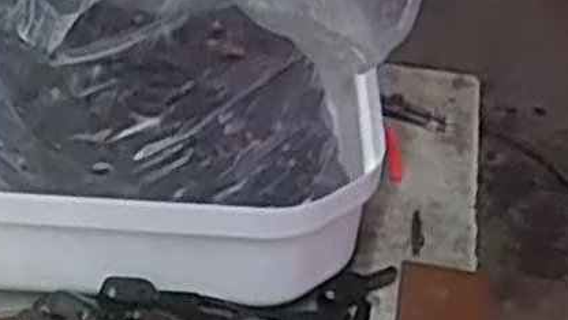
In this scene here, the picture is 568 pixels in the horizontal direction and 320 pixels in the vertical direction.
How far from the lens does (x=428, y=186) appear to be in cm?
57.5

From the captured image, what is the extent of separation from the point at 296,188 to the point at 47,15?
0.132m

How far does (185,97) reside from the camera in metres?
0.434

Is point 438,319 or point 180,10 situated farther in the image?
point 438,319

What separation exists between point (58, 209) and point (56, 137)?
0.098ft

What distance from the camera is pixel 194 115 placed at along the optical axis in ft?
1.434

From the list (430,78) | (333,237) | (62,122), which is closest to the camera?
(62,122)

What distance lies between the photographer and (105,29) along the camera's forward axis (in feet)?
1.397

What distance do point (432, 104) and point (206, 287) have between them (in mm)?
234

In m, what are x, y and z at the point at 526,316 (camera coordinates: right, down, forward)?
(0.332, 0.216, 1.502)

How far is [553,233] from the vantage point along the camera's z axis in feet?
5.482

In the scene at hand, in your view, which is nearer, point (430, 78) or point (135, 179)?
point (135, 179)

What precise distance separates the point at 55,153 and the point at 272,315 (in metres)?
0.118

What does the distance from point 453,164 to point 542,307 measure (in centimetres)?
99.1

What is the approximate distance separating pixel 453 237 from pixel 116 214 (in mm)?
193

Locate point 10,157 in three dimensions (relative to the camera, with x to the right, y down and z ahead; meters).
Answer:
(-0.115, -0.001, 0.438)

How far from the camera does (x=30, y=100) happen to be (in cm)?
41.7

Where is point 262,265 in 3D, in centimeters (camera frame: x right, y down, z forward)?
(-0.9, 4.5, 45.4)

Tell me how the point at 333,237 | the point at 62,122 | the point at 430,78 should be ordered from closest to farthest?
1. the point at 62,122
2. the point at 333,237
3. the point at 430,78

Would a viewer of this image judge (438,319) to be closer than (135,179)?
No

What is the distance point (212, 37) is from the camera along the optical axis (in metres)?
0.441

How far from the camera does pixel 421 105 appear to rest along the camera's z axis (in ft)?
2.102

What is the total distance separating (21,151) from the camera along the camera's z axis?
0.432m
